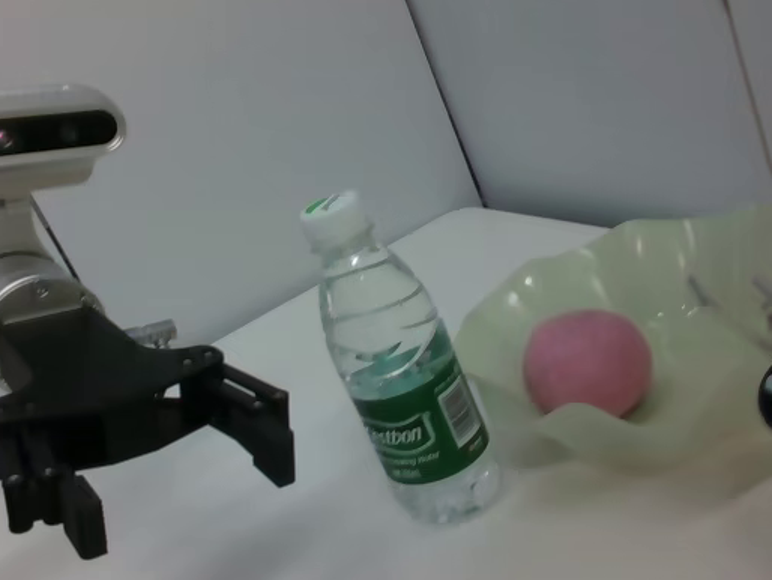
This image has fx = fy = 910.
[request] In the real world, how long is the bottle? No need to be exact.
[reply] My estimate is 183mm.
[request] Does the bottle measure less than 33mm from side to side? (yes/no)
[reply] No
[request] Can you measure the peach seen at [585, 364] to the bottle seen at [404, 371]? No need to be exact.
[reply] 99mm or so.
